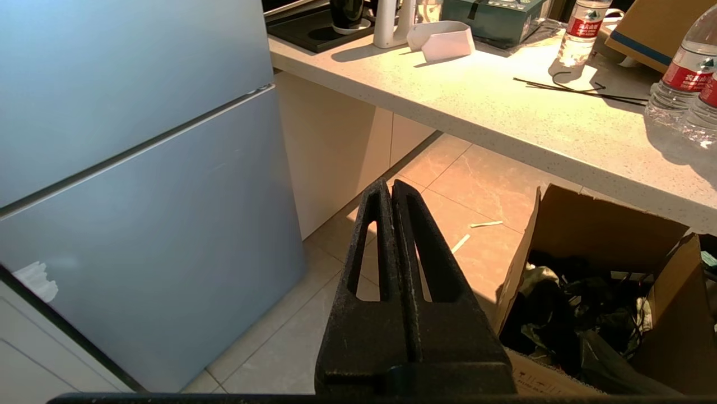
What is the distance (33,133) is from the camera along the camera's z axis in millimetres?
535

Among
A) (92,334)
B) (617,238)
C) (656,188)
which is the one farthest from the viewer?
(617,238)

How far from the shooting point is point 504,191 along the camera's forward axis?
169.1 centimetres

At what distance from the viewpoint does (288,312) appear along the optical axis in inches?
49.71

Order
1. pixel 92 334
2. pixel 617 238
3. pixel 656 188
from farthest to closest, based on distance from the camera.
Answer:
pixel 617 238, pixel 92 334, pixel 656 188

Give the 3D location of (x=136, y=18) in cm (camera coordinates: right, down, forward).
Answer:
(-35.4, -28.8, 57.3)

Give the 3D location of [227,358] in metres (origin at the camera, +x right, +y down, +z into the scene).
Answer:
(-0.422, 0.505, 1.152)

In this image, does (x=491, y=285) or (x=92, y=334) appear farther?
(x=491, y=285)

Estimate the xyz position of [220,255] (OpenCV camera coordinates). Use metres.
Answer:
(-0.362, 0.143, 0.945)

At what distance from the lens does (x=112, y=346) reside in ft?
2.640

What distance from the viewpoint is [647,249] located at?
1.075 m

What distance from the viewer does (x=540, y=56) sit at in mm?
820

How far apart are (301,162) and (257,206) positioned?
236 mm

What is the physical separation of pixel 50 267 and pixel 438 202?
1362 mm

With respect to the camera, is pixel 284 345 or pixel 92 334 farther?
pixel 284 345

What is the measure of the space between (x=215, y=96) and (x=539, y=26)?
2.618 ft

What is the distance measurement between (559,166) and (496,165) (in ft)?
4.364

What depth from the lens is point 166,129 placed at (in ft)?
2.263

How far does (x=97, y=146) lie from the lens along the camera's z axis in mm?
609

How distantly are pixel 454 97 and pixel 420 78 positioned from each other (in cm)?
9.6

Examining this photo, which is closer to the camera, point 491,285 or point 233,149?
point 233,149

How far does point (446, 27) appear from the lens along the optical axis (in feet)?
2.733

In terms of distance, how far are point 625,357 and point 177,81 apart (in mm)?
1395
